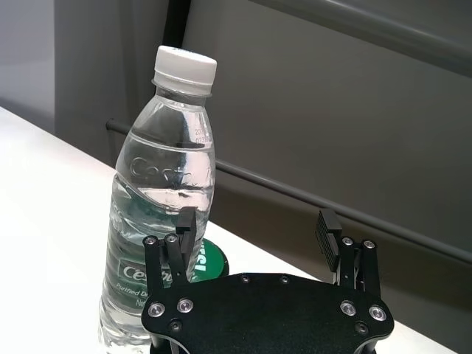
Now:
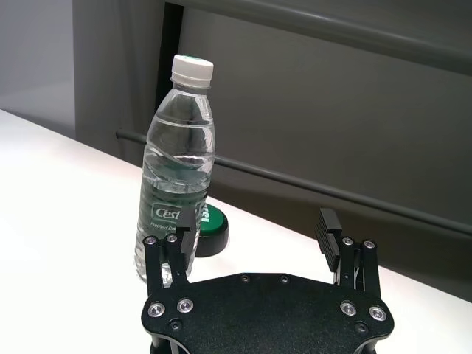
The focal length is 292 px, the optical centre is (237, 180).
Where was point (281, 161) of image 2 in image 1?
[287, 167]
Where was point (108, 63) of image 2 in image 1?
[99, 43]
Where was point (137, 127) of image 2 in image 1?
[131, 118]
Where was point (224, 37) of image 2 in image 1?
[236, 25]
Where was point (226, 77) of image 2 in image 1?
[235, 69]
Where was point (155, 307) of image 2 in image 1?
on the gripper
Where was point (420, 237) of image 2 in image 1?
[429, 262]
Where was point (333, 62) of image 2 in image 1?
[357, 63]
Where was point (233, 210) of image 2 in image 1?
[232, 235]
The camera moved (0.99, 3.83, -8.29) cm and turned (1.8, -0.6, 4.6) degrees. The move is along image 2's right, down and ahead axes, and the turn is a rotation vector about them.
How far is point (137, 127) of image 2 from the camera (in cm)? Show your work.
Match in image 1: (131, 118)
Lens distortion: small
Without the rotation = (131, 118) rotated by (-1.8, 0.6, -4.6) degrees = (131, 136)
Shift in y = 136 - 127 = 9 px, too small to triangulate
Depth ≈ 86.0 cm
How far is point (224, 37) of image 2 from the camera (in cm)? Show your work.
Match in image 1: (236, 25)
Lens distortion: small
Without the rotation = (236, 25) rotated by (-1.8, 0.6, -4.6) degrees = (227, 37)
Shift in x = 227 - 224 = 3 px, too small to triangulate
Depth ≈ 80.1 cm
